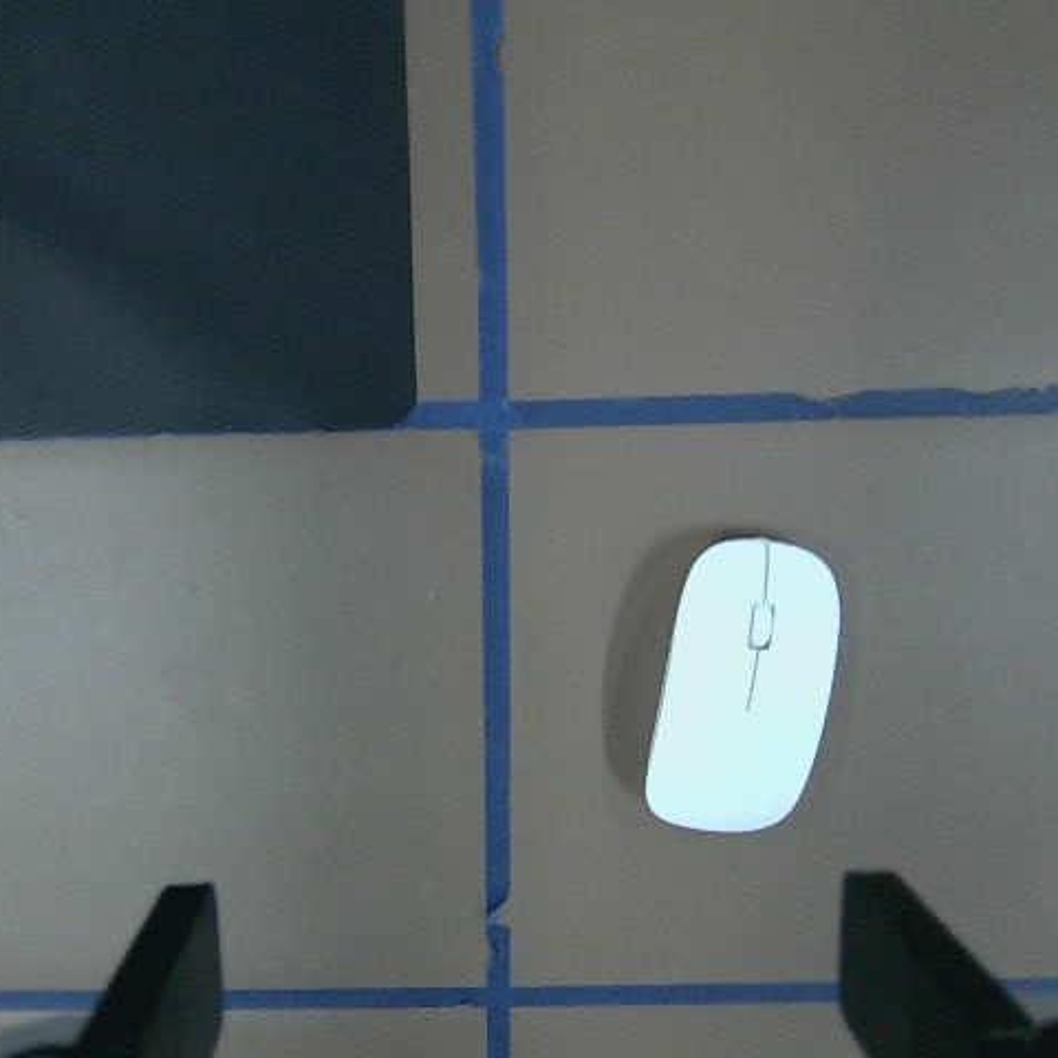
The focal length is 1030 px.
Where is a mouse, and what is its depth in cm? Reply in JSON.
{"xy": [748, 677], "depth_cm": 35.2}
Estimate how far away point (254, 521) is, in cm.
36.0
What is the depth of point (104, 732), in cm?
38.4
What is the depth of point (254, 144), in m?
0.323
